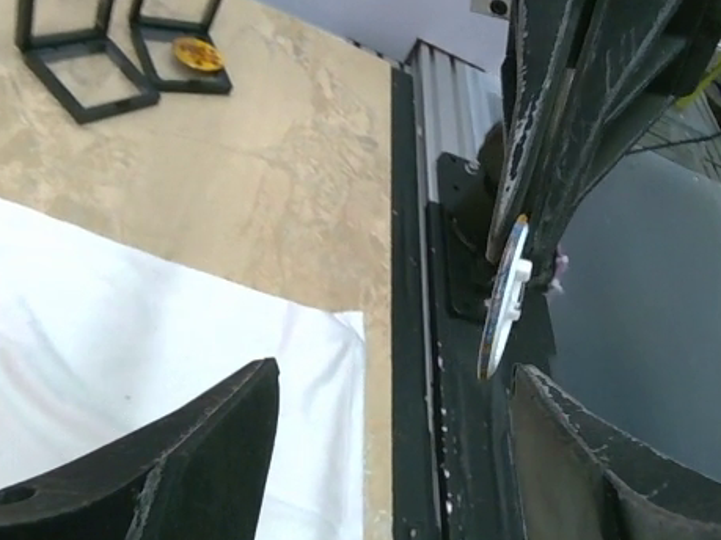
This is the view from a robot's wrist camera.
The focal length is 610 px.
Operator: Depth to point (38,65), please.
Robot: 47.7 cm
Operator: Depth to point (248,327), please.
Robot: 43.1 cm
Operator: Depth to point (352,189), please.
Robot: 56.1 cm
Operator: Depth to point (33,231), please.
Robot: 40.6 cm
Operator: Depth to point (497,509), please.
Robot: 43.1 cm
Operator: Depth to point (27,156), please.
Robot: 43.9 cm
